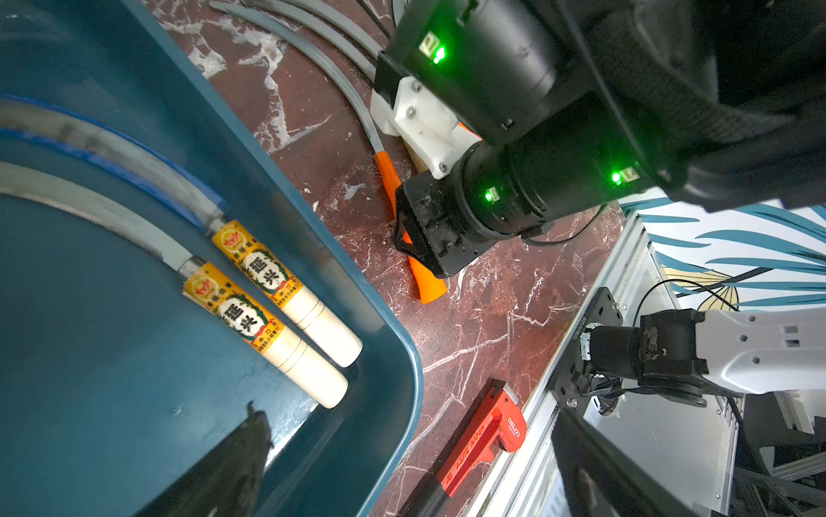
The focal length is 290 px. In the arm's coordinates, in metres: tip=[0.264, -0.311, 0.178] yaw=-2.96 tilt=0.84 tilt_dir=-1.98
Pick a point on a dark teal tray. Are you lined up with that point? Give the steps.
Dark teal tray: pixel (130, 379)
Spot straight below the gripper: (312, 366)
Offset right in the image ≈ -0.100 m
Offset up in the image ≈ -0.002 m
Image right, in the arm's axes = (cos(yaw), sin(yaw)) = (cos(-2.96), sin(-2.96)) = (-0.984, -0.181)
Image up, in the arm's axes = (-sin(yaw), cos(yaw)) = (0.181, -0.984)
Move = offset right * image right + offset up * image up = -0.100 * (-0.984, -0.181) + (-0.002) * (0.181, -0.984) = (0.098, 0.020) m
Target = tip + move = (0.264, -0.311) + (0.098, 0.020) = (0.362, -0.291) m
Length of the move = sqrt(0.098^2 + 0.020^2) = 0.100 m
Lined up (within 0.02 m)? 0.100 >= 0.02, so no
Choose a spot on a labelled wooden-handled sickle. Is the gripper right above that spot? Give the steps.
Labelled wooden-handled sickle: pixel (210, 289)
Spot straight below the gripper: (312, 366)
Offset right in the image ≈ -0.065 m
Offset up in the image ≈ 0.048 m
Image right, in the arm's axes = (cos(yaw), sin(yaw)) = (cos(-2.96), sin(-2.96)) = (-0.984, -0.181)
Image up, in the arm's axes = (-sin(yaw), cos(yaw)) = (0.181, -0.984)
Move = offset right * image right + offset up * image up = -0.065 * (-0.984, -0.181) + 0.048 * (0.181, -0.984) = (0.073, -0.035) m
Target = tip + move = (0.264, -0.311) + (0.073, -0.035) = (0.337, -0.346) m
Length of the move = sqrt(0.073^2 + (-0.035)^2) = 0.081 m
Lined up (within 0.02 m)? 0.081 >= 0.02, so no
